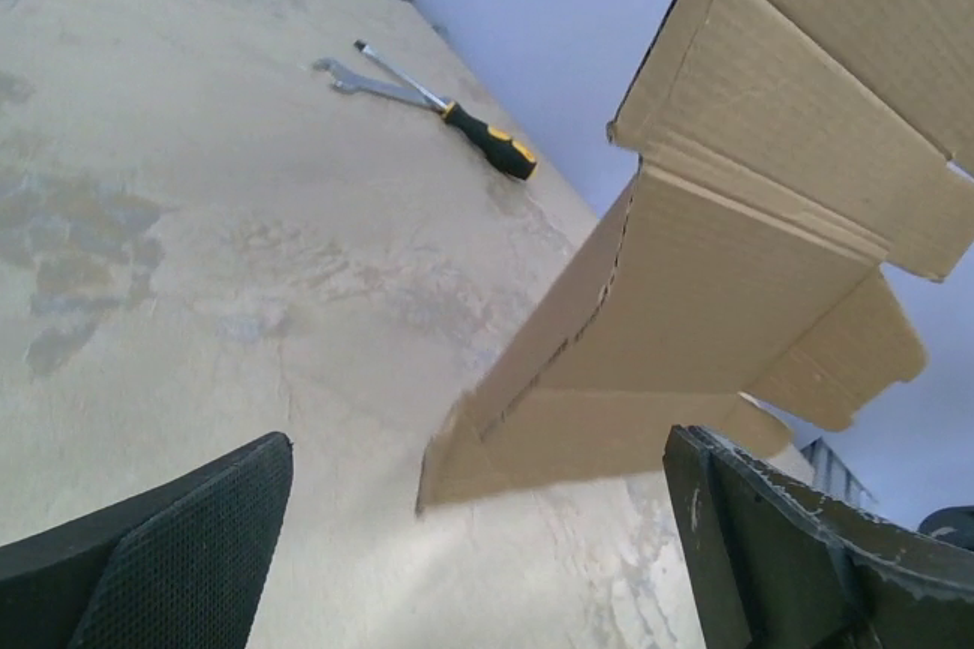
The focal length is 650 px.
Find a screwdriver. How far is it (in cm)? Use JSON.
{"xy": [505, 153], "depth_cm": 61.2}
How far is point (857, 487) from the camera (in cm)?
72.3
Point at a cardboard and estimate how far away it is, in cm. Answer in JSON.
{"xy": [850, 93], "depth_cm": 19.3}
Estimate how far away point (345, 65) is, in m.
0.554
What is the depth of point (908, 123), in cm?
21.5
